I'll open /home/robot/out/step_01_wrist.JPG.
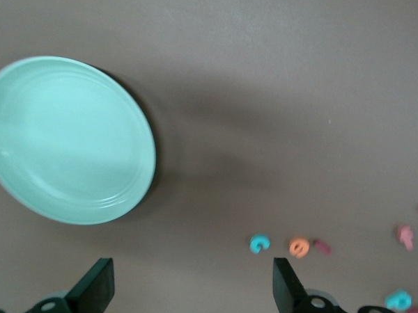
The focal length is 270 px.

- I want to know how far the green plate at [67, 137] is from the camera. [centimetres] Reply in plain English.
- It's 32.0 centimetres away.
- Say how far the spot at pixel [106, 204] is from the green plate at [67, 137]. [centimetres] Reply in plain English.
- That's roughly 9.4 centimetres.
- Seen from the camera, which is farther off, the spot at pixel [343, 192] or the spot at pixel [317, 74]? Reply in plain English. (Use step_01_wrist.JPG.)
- My answer is the spot at pixel [343, 192].
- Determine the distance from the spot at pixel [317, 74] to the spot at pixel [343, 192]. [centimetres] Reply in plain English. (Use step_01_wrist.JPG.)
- Just about 14.8 centimetres.
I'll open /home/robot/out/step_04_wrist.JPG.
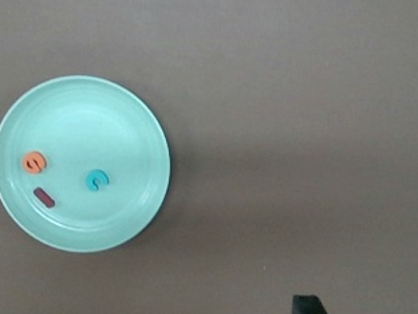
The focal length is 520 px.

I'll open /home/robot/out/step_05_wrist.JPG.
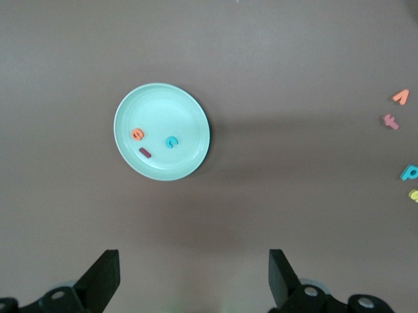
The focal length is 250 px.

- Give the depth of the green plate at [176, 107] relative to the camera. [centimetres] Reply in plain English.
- Roughly 50.2 centimetres from the viewpoint.
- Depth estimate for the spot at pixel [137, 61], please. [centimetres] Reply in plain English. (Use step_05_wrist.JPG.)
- 49.0 centimetres or so.
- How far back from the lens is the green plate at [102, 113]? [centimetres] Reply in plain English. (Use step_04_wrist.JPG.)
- Its depth is about 57.7 centimetres.
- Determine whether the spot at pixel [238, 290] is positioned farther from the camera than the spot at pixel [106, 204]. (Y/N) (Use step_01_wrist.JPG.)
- Y.
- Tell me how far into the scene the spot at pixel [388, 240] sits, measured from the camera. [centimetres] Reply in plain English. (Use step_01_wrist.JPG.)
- Around 35.1 centimetres.
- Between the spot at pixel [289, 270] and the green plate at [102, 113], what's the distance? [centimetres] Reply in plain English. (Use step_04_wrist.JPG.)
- Approximately 28.3 centimetres.
